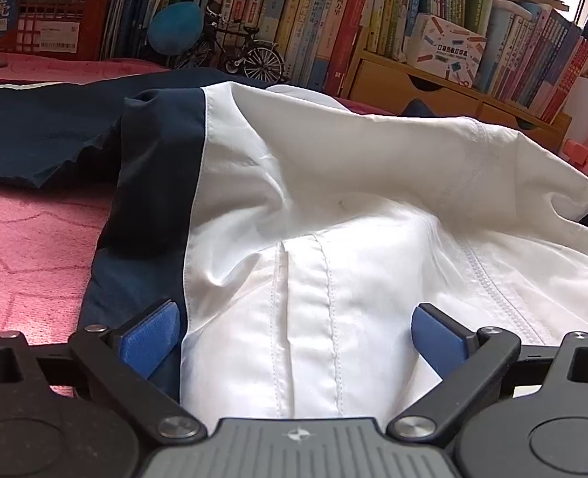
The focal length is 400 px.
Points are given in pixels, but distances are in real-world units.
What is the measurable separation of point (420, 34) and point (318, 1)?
0.567ft

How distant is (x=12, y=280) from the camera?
5.64 inches

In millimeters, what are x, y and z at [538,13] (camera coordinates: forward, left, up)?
(552, -449, 405)

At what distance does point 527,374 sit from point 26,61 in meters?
0.56

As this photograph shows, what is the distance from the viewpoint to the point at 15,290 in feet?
0.46

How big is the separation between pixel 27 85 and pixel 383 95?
48.5cm

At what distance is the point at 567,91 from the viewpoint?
654 millimetres

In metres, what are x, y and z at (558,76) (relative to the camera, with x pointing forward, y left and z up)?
(0.641, -0.538, 0.320)

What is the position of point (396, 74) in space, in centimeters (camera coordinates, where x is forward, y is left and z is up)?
(56.5, -15.7, 24.9)

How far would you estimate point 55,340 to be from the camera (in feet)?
0.42

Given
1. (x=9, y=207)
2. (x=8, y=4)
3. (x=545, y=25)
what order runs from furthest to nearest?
(x=545, y=25)
(x=8, y=4)
(x=9, y=207)

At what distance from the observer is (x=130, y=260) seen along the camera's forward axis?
6.25 inches

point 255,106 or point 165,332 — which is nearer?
point 165,332

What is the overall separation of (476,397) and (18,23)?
60.2 cm

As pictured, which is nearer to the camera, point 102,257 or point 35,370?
point 35,370

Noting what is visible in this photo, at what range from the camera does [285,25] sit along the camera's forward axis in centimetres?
53.8

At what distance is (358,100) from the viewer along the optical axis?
0.58 metres

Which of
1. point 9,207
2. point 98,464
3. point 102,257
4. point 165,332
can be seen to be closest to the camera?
point 98,464

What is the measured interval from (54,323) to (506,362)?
5.99 inches

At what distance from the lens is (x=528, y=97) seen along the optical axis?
0.67 metres

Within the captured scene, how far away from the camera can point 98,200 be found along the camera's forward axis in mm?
208

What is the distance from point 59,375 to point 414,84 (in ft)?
2.02

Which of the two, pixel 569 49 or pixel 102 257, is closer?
pixel 102 257
